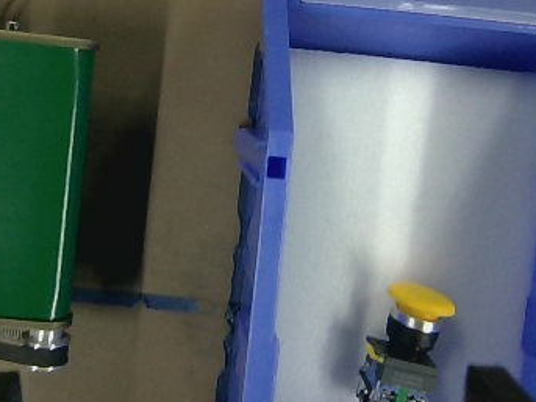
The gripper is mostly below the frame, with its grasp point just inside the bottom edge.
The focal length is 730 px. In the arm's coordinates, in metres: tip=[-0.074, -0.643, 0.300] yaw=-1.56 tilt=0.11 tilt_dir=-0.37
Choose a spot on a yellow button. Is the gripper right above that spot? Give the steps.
Yellow button: pixel (418, 301)
Spot straight below the gripper: (187, 210)
Offset right in the image ≈ 0.130 m
Offset up in the image ≈ -0.049 m
Image right, in the arm's axes = (cos(yaw), sin(yaw)) = (cos(-1.56), sin(-1.56)) = (0.011, -1.000)
Image up, in the arm's axes = (-sin(yaw), cos(yaw)) = (1.000, 0.011)
Move = offset right × image right + offset up × image up = 0.130 × (0.011, -1.000) + (-0.049) × (1.000, 0.011) = (-0.048, -0.131) m
Target = tip + move = (-0.074, -0.643) + (-0.048, -0.131) = (-0.122, -0.774) m
Distance to move = √((-0.048)² + (-0.131)²) = 0.140 m
Lined up (within 0.02 m)? 0.140 ≥ 0.02, so no
